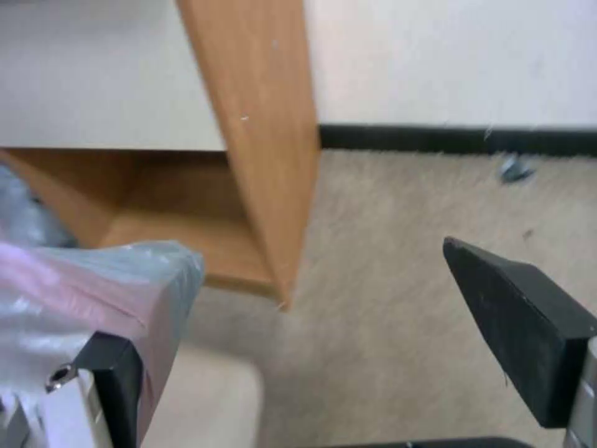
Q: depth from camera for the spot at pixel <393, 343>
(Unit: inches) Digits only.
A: 19.1
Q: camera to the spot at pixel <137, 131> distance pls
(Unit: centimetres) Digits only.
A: 34.5
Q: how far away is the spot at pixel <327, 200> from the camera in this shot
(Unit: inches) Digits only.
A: 25.5
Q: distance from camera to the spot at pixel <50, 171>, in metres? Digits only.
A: 0.509
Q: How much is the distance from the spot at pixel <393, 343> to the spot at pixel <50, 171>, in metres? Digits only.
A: 0.614
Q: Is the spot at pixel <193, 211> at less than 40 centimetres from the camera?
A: no
